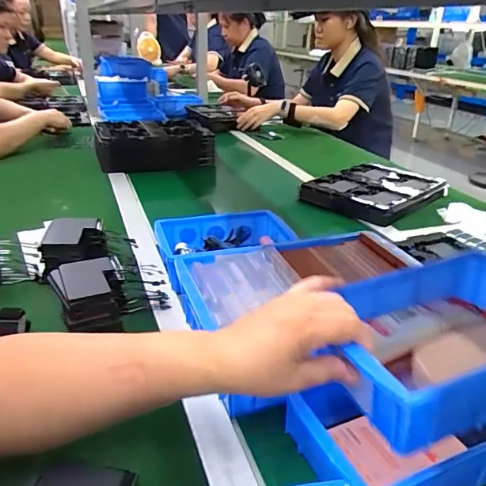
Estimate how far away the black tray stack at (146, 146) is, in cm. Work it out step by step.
Edge pixels: (94, 148), (215, 144)
True span ≈ 32.7 cm
Apparent span = √((215 - 94)² + (148 - 144)²) = 121 px
Focal length ≈ 450 px
Depth = focal length · true span / apparent span = 450 · 32.7 / 121 = 121.6 cm
